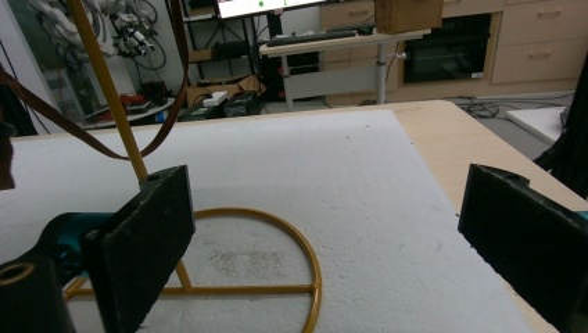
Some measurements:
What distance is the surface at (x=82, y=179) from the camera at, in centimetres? ~40.8 cm
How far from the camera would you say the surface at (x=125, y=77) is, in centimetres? ~298.6 cm
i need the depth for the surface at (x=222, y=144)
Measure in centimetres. ~45.7 cm
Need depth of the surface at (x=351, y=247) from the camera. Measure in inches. ~9.2 in
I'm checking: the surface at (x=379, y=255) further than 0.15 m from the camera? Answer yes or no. Yes
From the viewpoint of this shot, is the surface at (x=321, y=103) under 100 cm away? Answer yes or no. No
